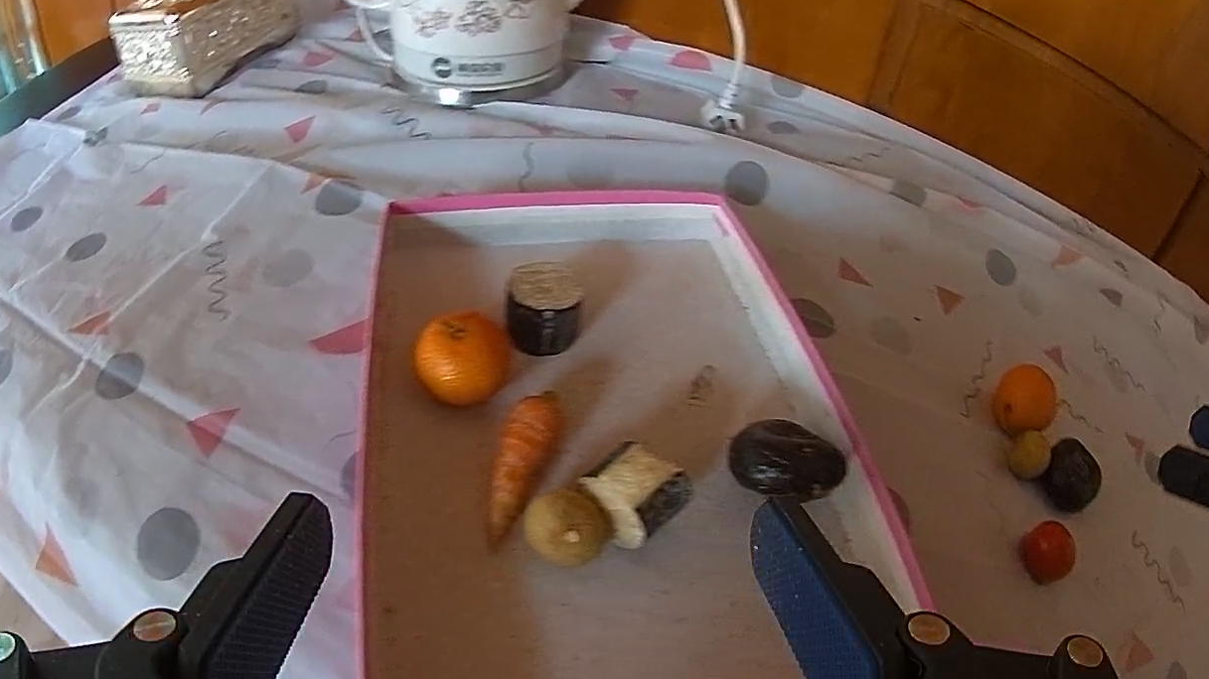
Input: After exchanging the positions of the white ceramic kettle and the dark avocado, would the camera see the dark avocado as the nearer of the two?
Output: No.
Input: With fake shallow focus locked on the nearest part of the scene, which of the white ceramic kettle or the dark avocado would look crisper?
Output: The dark avocado.
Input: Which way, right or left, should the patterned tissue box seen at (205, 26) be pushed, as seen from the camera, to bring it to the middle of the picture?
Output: Right.
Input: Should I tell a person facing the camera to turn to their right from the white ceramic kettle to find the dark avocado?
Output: No.
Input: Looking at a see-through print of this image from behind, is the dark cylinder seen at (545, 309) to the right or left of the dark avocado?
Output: Right.
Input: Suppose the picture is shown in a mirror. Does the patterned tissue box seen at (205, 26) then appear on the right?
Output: Yes.
